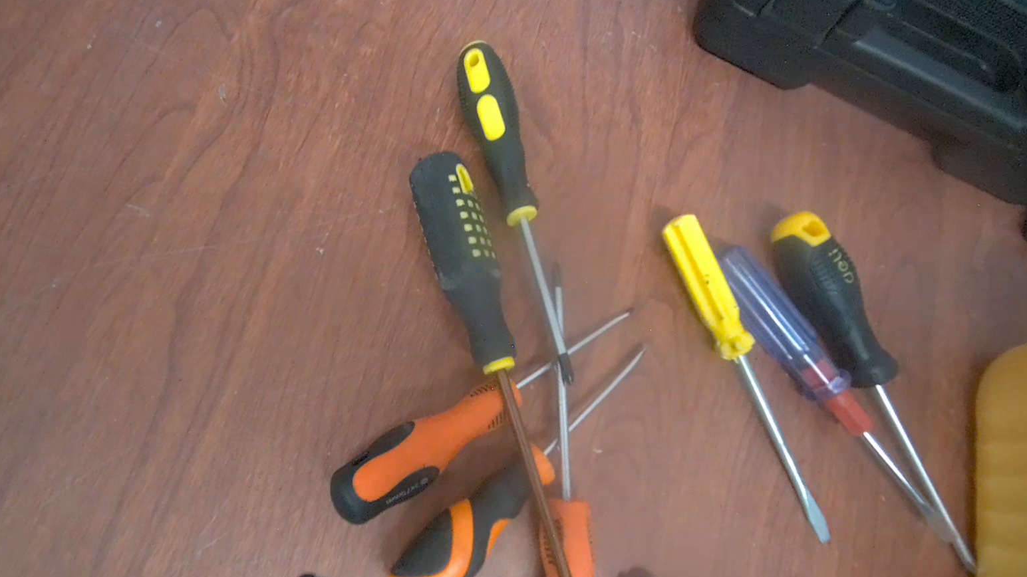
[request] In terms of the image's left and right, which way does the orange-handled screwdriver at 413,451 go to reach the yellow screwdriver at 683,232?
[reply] Right.
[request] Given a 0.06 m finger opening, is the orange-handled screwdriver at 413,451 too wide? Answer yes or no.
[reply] No.
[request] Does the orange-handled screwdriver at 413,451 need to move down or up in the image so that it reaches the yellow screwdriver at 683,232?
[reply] Up.
